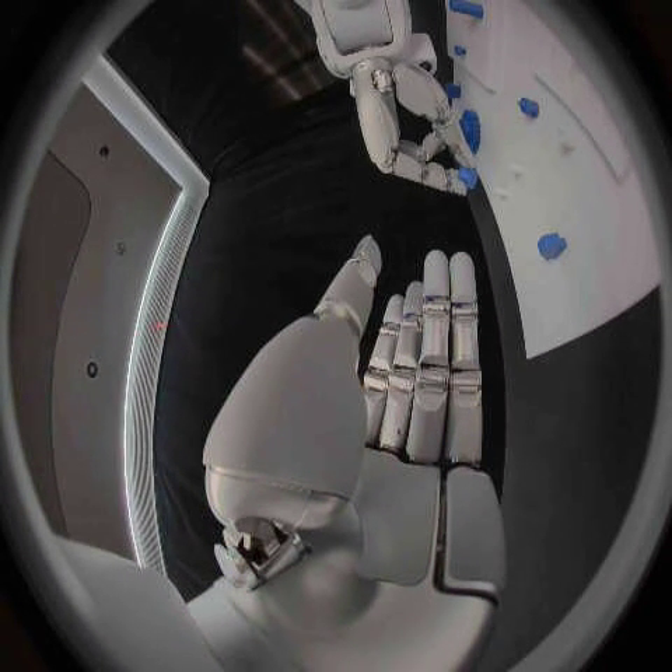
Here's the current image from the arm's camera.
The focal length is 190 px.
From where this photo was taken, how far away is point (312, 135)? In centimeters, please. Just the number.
111.8

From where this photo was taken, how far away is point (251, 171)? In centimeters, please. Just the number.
123.0

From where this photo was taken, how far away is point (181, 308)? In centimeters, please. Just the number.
104.4

